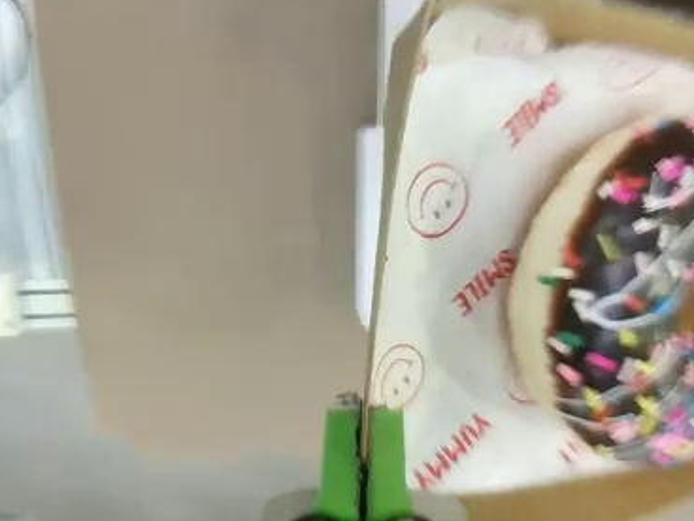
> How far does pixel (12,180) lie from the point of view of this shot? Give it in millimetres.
Approx. 651 mm.
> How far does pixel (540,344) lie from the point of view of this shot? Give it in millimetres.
Approx. 168 mm.
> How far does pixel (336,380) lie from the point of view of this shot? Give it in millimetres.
Approx. 598 mm.
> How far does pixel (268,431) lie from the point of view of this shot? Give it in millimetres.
Approx. 613 mm.
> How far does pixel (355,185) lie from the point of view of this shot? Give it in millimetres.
Approx. 523 mm.
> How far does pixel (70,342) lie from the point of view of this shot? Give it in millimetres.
Approx. 1668 mm.
